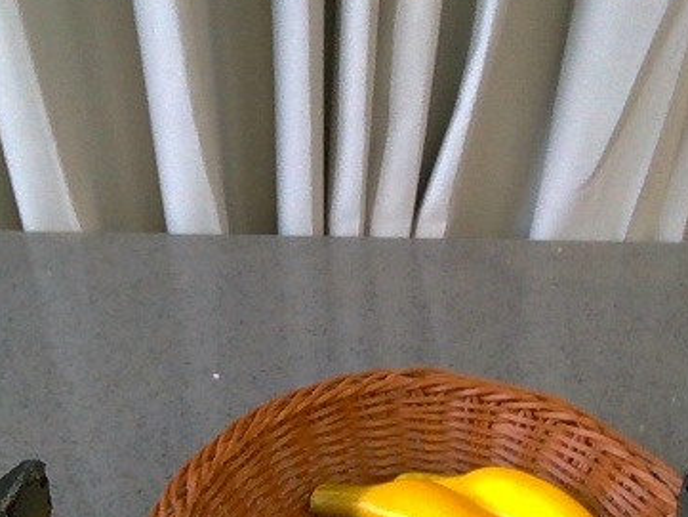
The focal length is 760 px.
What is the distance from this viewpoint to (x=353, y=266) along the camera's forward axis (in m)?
0.636

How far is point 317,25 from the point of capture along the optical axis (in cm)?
58.0

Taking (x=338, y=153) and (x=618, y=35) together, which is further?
(x=338, y=153)

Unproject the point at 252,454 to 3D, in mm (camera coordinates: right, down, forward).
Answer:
(-44, 95, 359)

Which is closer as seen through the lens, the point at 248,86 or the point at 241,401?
the point at 241,401

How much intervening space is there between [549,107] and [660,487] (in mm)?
371

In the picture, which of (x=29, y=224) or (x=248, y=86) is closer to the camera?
(x=248, y=86)

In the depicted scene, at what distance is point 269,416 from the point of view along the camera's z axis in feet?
1.212

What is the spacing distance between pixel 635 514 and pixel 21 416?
14.00 inches

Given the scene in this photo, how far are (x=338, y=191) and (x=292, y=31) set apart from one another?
14.0cm

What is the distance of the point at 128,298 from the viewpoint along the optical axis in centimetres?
58.7

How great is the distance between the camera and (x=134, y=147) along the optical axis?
2.264 ft

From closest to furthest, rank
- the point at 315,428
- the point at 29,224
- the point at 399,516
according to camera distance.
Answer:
the point at 399,516 < the point at 315,428 < the point at 29,224

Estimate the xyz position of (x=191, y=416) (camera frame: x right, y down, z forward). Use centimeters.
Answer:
(-9.6, 9.9, 46.5)

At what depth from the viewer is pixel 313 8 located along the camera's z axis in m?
0.570

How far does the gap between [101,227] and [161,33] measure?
0.693 feet

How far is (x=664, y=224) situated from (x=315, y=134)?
309mm

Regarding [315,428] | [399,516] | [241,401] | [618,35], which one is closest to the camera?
[399,516]

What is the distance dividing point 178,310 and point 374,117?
0.716ft

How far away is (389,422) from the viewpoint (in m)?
0.390

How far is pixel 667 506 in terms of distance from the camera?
328 mm

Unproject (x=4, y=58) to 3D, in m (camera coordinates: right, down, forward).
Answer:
(-0.274, -0.161, 0.607)

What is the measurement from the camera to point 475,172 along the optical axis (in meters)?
0.648
